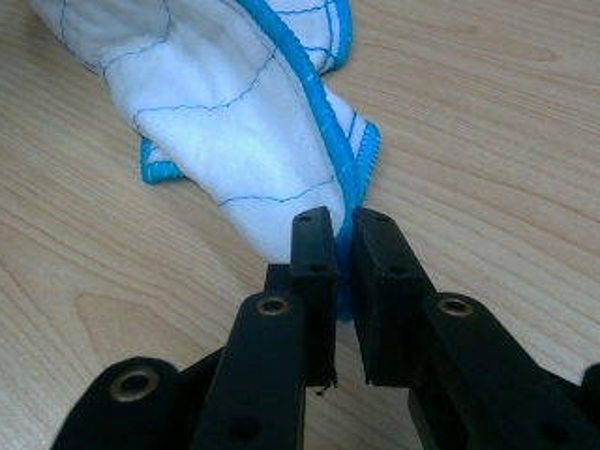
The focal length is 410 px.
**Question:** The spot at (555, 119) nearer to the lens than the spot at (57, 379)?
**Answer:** no

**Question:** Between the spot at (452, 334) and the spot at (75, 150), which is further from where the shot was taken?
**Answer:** the spot at (75, 150)

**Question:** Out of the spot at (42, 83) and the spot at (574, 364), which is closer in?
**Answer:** the spot at (574, 364)

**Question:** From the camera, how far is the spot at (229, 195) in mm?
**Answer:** 148 millimeters

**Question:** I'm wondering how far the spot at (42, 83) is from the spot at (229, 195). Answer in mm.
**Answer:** 126 millimeters

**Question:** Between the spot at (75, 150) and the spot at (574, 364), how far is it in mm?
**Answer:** 201 millimeters

